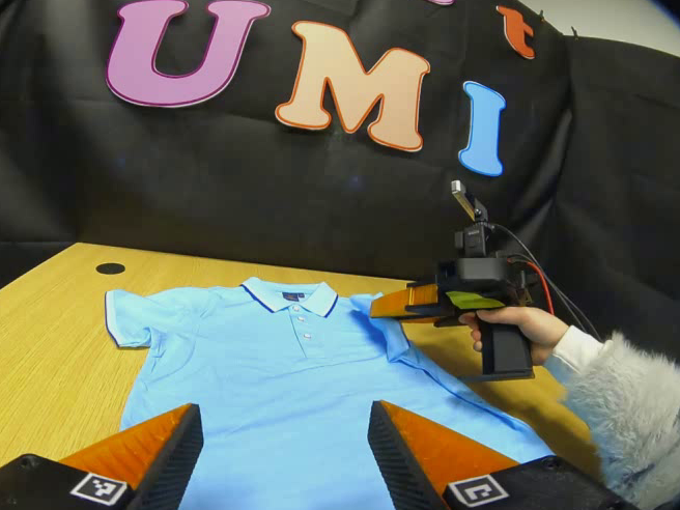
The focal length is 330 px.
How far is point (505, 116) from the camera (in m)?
0.603
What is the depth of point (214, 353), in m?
0.343
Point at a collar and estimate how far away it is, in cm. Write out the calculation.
Position in the image: (265, 290)
Opposite edges: (250, 294), (336, 300)
Apparent size = √((336 - 250)² + (300 - 294)²) = 86 px
Actual size ≈ 13.4 cm
Depth = focal length · actual size / apparent size = 330 · 13.4 / 86 = 51.4 cm
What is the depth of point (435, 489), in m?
0.073
